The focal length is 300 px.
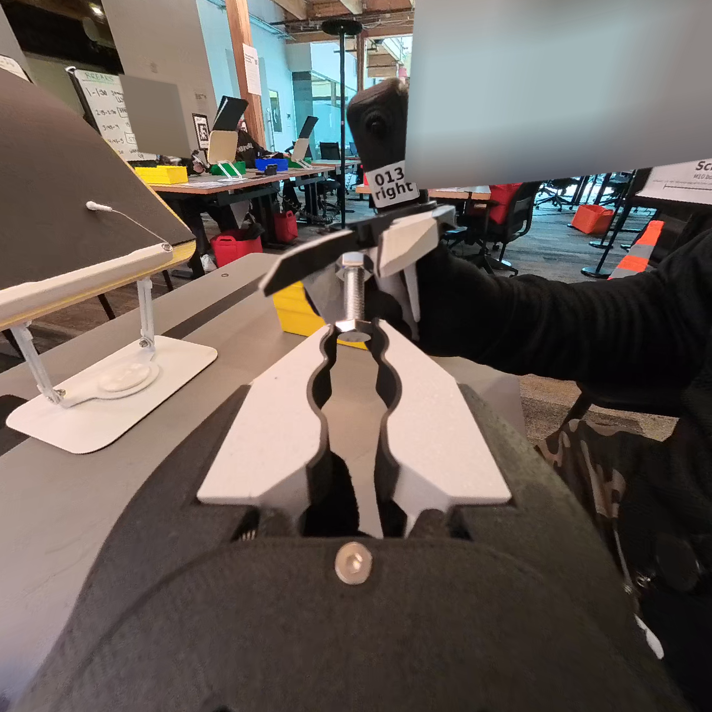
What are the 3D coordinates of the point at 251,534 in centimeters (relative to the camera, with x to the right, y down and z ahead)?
(-2.1, 3.7, 6.2)

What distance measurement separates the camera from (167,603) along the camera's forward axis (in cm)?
4.5

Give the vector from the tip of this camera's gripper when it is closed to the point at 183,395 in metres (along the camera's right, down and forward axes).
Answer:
(-0.245, 0.071, 0.271)

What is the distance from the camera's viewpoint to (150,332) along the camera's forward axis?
18.78 inches

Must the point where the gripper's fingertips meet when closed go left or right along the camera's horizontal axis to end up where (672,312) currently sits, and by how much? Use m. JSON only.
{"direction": "right", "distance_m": 0.295}

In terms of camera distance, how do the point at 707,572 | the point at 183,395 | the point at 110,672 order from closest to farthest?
the point at 110,672 → the point at 707,572 → the point at 183,395

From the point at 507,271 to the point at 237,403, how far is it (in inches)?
121.69

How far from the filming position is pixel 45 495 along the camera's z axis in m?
0.304

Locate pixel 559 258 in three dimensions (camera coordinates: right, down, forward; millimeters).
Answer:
(2149, -1030, 3162)

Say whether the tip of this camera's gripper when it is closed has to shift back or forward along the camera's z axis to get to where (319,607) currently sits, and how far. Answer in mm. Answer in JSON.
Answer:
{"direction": "back", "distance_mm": 107}

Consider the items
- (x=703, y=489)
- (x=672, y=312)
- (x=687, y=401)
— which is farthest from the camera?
(x=672, y=312)

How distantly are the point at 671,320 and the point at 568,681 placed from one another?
367mm

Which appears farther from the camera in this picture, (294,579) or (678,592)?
(678,592)

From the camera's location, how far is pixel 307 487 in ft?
0.228

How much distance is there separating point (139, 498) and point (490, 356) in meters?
0.305

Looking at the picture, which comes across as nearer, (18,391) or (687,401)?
(687,401)

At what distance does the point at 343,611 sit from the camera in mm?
44

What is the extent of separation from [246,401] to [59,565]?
32.1 cm

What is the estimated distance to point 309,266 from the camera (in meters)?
0.182

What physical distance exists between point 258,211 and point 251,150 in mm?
677

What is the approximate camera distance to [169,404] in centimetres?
40.9

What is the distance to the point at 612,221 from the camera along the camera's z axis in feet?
12.372

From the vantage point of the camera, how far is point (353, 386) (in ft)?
1.447

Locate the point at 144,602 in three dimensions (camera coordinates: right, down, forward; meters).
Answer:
(-0.032, 0.037, 0.045)

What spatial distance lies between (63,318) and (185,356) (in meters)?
2.314

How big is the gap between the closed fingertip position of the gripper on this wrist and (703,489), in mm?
267

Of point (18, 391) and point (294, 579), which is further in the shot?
point (18, 391)
